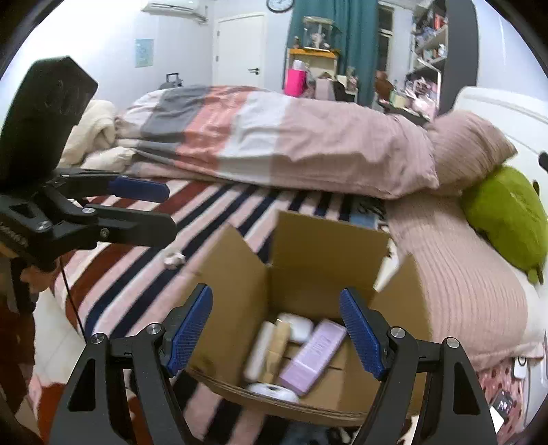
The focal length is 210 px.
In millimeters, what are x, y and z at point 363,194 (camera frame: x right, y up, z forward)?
(228, 100, 495)

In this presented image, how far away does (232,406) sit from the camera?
19.8cm

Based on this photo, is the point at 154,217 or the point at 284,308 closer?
the point at 154,217

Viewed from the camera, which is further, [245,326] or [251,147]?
[251,147]

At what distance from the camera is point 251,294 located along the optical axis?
22.5cm

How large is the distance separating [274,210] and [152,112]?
0.617 meters

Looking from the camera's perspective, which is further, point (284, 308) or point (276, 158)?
point (276, 158)

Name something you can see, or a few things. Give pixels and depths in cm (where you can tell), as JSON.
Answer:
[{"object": "purple box", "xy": [313, 356], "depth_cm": 22.9}, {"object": "pink pillow", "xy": [469, 150]}, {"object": "folded duvet", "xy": [274, 143], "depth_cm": 52.8}, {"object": "open cardboard box", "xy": [308, 246], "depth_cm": 23.1}, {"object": "tape ring", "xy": [174, 258]}, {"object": "green plush", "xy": [510, 208]}]

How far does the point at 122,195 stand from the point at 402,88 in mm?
3131

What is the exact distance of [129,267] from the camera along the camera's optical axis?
0.346 metres

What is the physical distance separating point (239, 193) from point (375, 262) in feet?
1.476

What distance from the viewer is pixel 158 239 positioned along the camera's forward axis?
10.1 centimetres

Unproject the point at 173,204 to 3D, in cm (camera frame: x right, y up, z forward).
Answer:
(-27.1, 7.9, 52.1)

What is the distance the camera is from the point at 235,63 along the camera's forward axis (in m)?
2.461

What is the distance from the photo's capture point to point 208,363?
0.495 feet

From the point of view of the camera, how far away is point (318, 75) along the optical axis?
2.138 meters

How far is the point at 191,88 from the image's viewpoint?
626 millimetres

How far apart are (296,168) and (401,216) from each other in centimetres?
29.7
